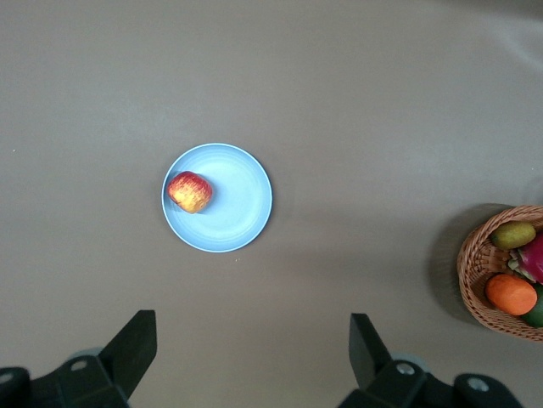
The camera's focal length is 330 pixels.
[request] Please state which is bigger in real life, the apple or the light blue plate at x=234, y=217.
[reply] the light blue plate
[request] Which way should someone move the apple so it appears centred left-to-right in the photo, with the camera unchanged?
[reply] right
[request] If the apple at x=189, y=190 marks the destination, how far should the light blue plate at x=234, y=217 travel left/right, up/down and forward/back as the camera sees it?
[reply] left: 66 mm, up: 46 mm, back: 73 mm
